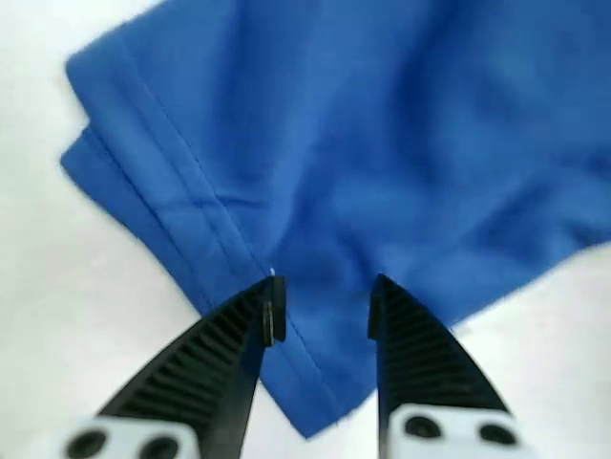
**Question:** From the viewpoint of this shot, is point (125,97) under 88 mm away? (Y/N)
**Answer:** N

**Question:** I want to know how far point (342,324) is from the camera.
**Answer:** 158 mm

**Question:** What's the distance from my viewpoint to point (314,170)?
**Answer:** 146 mm

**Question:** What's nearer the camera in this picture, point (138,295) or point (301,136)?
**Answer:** point (301,136)

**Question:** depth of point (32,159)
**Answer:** 150 mm

